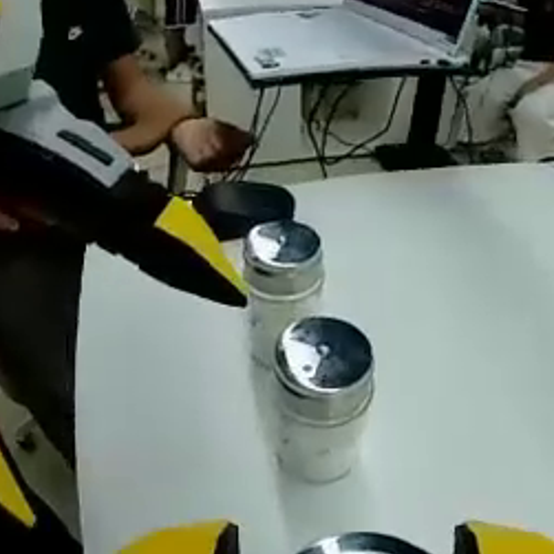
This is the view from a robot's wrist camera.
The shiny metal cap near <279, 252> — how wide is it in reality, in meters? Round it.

0.04 meters.

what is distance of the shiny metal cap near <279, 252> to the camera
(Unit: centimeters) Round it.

24 centimeters.

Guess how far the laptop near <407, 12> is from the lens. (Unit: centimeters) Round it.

52 centimeters.

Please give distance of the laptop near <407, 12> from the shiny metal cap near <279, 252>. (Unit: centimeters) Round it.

49 centimeters.

